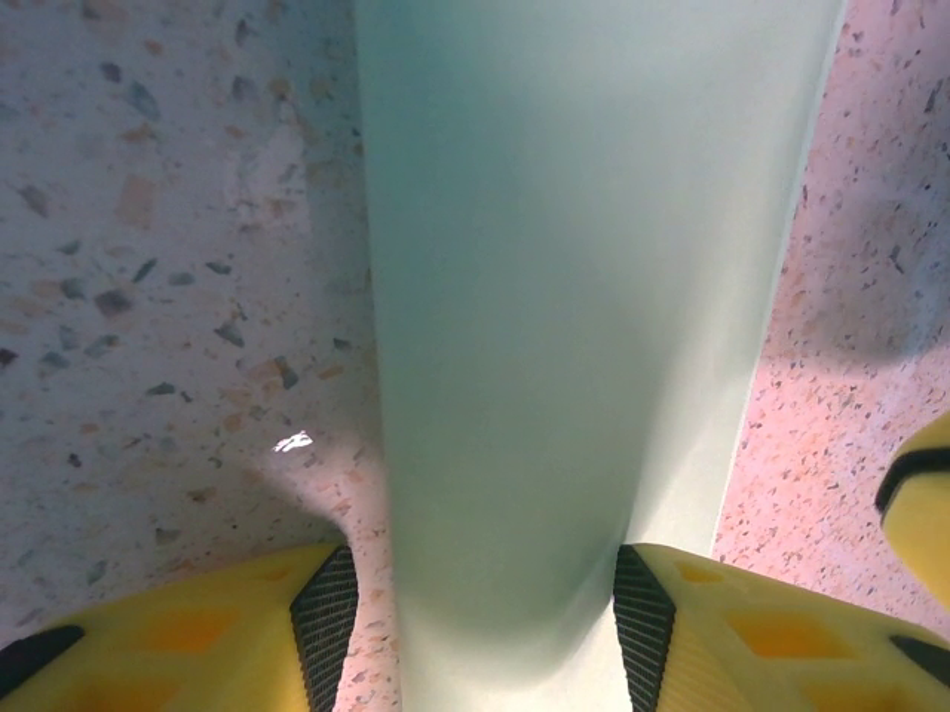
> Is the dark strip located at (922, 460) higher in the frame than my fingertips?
yes
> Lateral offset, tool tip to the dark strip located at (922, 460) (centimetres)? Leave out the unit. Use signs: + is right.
+7.6
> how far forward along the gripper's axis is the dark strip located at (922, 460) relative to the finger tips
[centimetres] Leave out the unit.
1.4
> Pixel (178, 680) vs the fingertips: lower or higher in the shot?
lower
